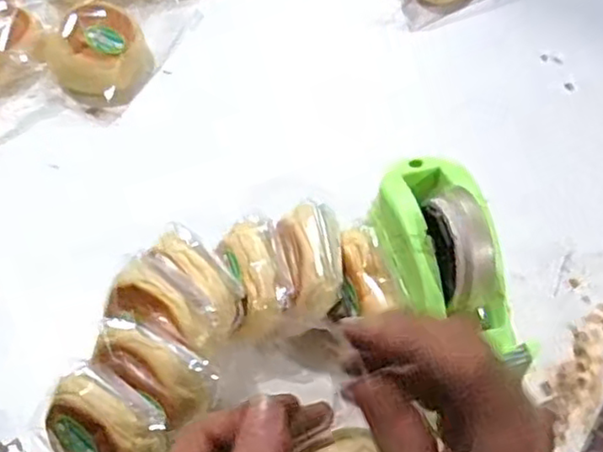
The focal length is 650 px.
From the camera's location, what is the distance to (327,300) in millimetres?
469

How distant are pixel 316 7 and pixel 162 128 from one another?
0.754 ft

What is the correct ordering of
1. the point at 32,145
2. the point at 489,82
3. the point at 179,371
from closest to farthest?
the point at 179,371 < the point at 32,145 < the point at 489,82

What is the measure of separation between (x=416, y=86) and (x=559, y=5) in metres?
0.228

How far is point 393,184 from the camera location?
495mm

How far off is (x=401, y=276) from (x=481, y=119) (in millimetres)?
252

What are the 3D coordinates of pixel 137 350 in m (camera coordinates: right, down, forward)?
(-0.112, 0.086, 0.434)

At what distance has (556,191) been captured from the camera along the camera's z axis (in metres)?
0.622

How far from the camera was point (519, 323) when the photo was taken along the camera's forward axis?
55.0 cm

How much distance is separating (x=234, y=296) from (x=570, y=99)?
0.428 metres

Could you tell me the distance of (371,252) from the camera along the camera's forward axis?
48.2 cm

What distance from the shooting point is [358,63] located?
0.717 metres

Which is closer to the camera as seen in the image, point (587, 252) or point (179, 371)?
point (179, 371)

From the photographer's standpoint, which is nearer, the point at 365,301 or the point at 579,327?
the point at 365,301

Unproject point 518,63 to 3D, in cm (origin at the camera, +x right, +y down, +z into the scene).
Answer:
(22.6, -16.5, 72.8)

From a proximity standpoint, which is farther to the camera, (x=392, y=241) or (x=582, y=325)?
(x=582, y=325)

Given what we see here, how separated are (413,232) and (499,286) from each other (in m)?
0.070

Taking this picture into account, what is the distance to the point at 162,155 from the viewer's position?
2.077 feet

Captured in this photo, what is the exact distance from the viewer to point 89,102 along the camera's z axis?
65.4cm

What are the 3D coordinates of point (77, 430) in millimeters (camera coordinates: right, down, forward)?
(-148, 135, 410)

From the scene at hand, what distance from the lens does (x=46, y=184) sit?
0.607 m

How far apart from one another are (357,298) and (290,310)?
0.050 metres

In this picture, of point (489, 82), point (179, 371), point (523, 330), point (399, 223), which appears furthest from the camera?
point (489, 82)
